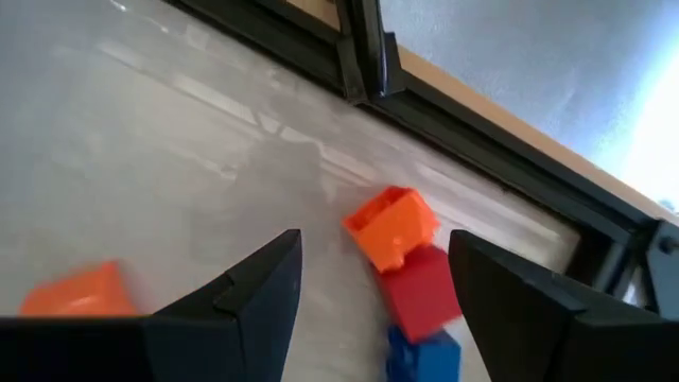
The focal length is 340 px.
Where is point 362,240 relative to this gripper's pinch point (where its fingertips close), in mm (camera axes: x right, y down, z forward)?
(-1, 1, 27)

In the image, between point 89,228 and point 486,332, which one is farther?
point 89,228

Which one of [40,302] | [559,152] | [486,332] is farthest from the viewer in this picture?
[559,152]

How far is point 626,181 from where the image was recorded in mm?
186

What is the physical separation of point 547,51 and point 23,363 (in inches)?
8.66

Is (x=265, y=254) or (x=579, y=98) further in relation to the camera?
(x=579, y=98)

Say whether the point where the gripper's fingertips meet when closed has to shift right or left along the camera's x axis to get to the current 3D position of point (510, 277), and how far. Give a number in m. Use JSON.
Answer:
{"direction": "right", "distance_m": 0.026}

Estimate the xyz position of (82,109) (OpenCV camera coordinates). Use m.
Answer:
(-0.110, -0.034, 0.147)

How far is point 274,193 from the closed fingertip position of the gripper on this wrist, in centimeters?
6.8

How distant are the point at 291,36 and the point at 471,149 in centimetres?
9.5

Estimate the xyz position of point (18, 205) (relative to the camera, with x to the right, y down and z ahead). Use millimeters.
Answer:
(-136, 7, 145)

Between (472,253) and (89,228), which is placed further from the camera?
(89,228)

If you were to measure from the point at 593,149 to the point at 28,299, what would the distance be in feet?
0.90

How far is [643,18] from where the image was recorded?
0.19 metres

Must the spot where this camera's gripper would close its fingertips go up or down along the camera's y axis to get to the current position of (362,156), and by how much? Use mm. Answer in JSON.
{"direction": "up", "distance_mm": 35}

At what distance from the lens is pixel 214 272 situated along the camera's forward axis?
0.16 metres

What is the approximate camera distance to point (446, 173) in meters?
0.17

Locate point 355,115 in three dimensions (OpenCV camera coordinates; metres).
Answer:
(0.008, -0.036, 0.164)

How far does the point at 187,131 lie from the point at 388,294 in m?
0.11

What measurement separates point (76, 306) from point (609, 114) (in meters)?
0.27

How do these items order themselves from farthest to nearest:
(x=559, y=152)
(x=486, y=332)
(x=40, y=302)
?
(x=559, y=152), (x=40, y=302), (x=486, y=332)

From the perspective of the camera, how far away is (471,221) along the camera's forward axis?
0.576 ft

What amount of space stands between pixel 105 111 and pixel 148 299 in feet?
0.28

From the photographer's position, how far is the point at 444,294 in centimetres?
14.4

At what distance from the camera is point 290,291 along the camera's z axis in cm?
9.0

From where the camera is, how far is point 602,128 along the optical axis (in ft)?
0.60

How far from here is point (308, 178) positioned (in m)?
0.16
